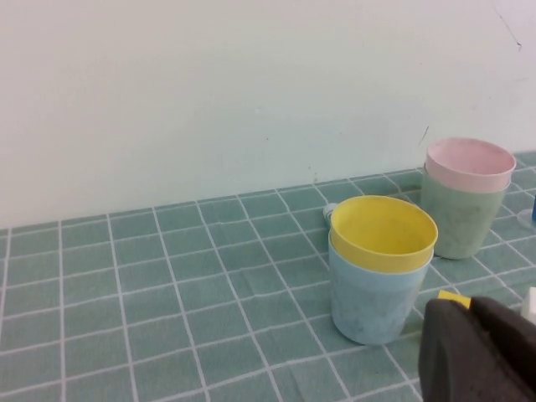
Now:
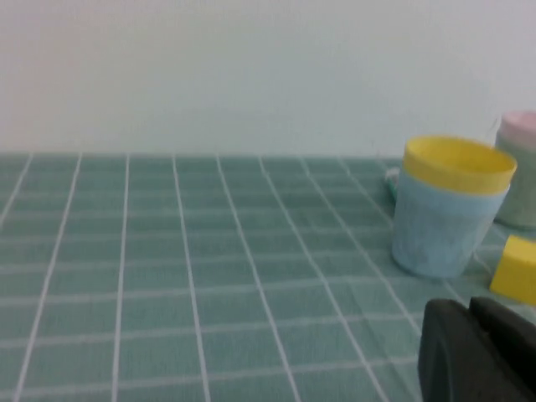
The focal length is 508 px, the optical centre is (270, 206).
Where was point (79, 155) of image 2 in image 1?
[9, 231]
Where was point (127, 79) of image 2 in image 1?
[47, 149]
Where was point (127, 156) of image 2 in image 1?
[59, 224]
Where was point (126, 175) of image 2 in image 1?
[59, 250]
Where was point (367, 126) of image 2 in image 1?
[302, 158]
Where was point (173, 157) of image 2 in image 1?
[108, 217]
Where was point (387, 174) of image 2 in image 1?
[325, 210]
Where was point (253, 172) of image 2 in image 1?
[192, 225]
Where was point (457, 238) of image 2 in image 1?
[390, 312]
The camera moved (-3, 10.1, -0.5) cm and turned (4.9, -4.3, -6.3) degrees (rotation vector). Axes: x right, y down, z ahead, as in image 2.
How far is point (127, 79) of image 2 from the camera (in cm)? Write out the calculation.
Same point in image 1: (47, 149)
Lens distortion: small
With the camera's turn undone = (47, 149) rotated by (-4.9, 4.3, 6.3) degrees = (97, 172)
Shift in y = 172 - 79 = 93 px
Pixels from centre = 172 - 206 = -34 px
Depth = (focal length * move down - pixels from centre * move ahead) / shift = (508 * 10.1 - (-34) * (-0.5)) / 93 = (5130.8 - 17) / 93 = 5113.8 / 93 = 55.0 cm
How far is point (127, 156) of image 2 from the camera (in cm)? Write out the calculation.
Same point in image 1: (59, 224)
Lens distortion: small
With the camera's turn undone = (59, 224) rotated by (-4.9, 4.3, 6.3) degrees = (98, 246)
Shift in y = 246 - 156 = 90 px
Pixels from centre = 246 - 206 = 40 px
Depth = (focal length * move down - pixels from centre * move ahead) / shift = (508 * 10.1 - 40 * (-0.5)) / 90 = (5130.8 - (-20)) / 90 = 5150.8 / 90 = 57.2 cm
